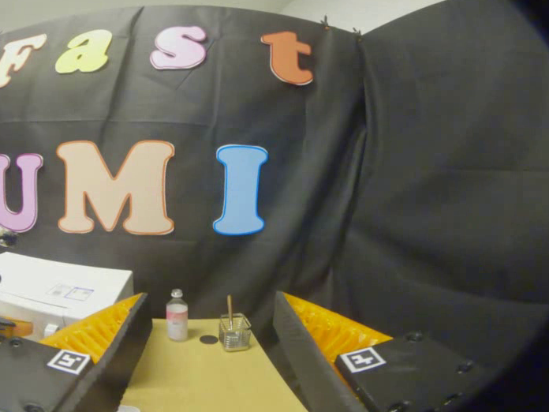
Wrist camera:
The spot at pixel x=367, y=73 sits 92.9 centimeters from the camera.
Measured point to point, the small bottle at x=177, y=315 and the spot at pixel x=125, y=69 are 103.0 centimeters apart.
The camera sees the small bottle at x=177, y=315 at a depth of 68.2 centimeters.
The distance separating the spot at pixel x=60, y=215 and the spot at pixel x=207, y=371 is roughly 76.9 centimeters.
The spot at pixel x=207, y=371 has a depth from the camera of 56.9 centimeters.
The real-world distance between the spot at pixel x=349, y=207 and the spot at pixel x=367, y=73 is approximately 67.3 centimeters.
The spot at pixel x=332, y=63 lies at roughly 91.1 centimeters from the camera.
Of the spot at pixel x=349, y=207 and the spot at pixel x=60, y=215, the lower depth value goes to the spot at pixel x=60, y=215.
